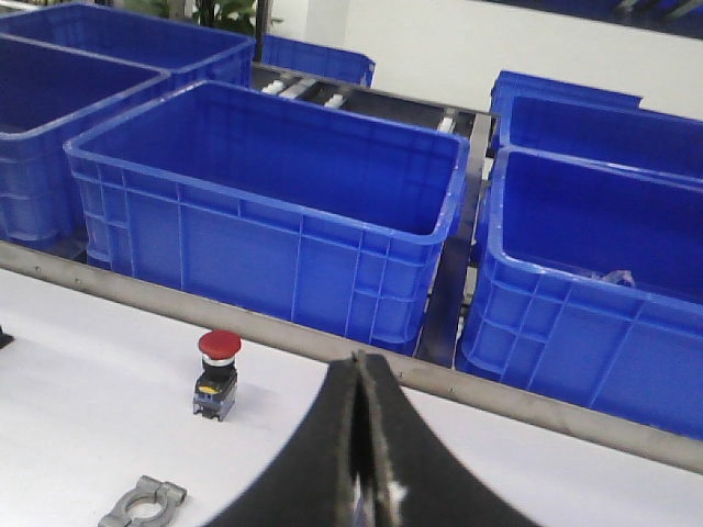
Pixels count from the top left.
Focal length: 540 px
depth of pixel (138, 269): 64.9 cm
depth of pixel (481, 293): 56.2 cm
depth of pixel (657, 412): 55.0 cm
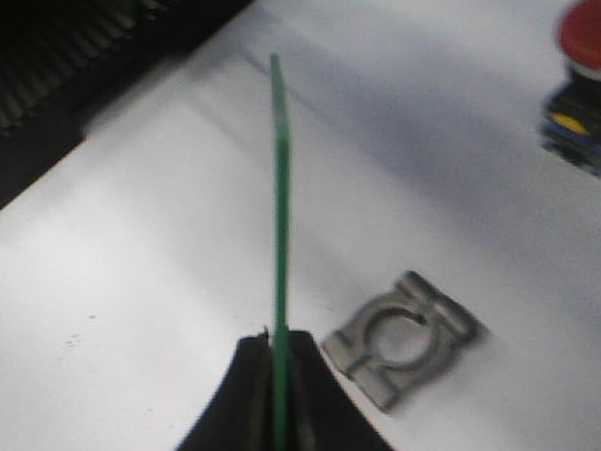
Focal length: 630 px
depth of pixel (196, 202): 34.7 cm
depth of pixel (115, 1): 40.1 cm
depth of pixel (75, 374): 31.6 cm
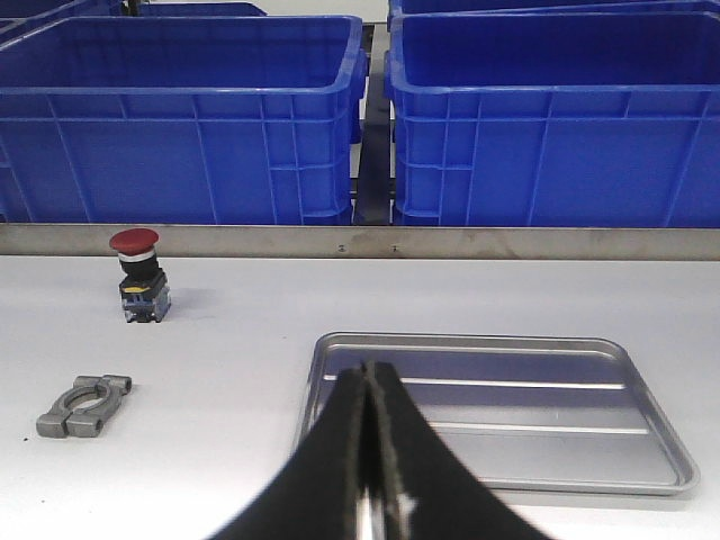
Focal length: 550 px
depth of pixel (419, 511): 6.6 cm
depth of pixel (126, 38): 78.9 cm
depth of pixel (137, 261): 46.4 cm
